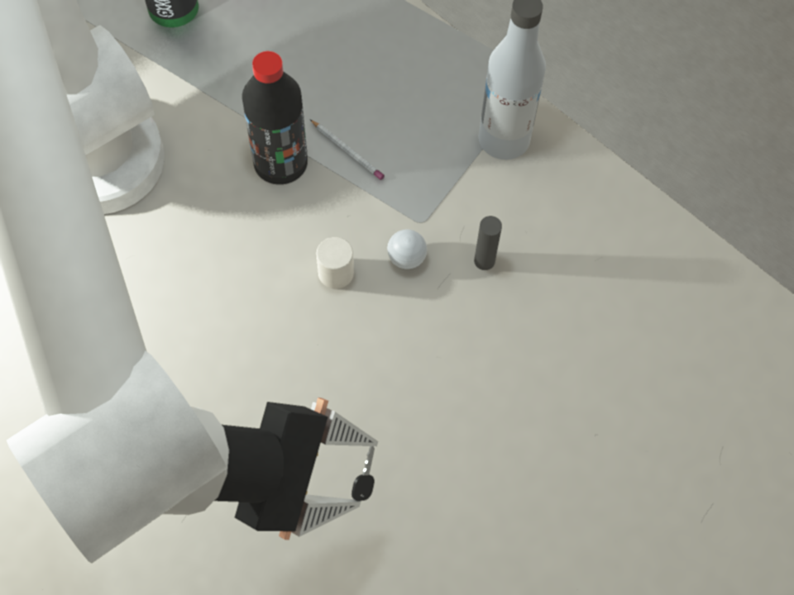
The key seen at <364, 480> lies at roughly 106 cm from the camera.
Going straight from the cylinder seen at <335, 262> to the key seen at <364, 480> covers 26 cm.
Judging by eye, the ball seen at <407, 249> is 124 cm from the camera.
